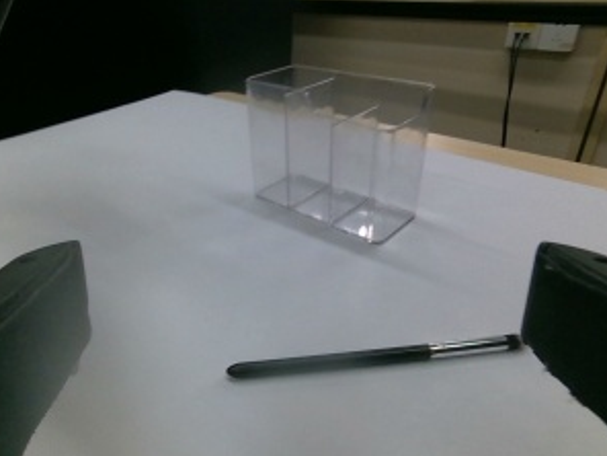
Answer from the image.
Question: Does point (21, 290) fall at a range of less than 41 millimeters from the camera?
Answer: No

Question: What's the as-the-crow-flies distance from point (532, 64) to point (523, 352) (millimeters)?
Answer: 1338 millimeters

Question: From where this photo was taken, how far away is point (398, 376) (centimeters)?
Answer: 22.3 centimeters

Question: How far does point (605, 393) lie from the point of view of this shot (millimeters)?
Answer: 76 millimeters

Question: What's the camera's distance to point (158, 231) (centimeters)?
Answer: 33.9 centimeters

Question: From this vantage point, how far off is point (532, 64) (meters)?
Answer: 1.337 meters

